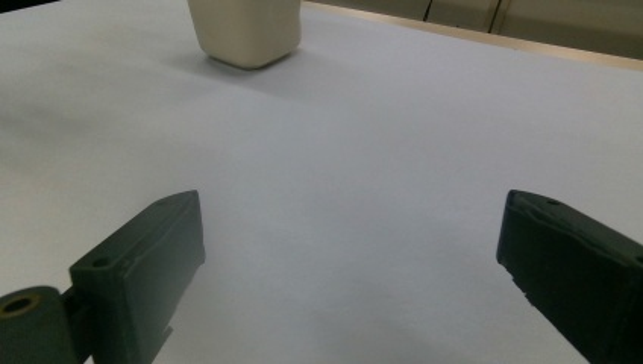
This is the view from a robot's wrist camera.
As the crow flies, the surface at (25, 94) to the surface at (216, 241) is 0.243 meters.
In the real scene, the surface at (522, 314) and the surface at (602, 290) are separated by 0.083 meters, point to point.
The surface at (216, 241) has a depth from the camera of 0.162 meters.
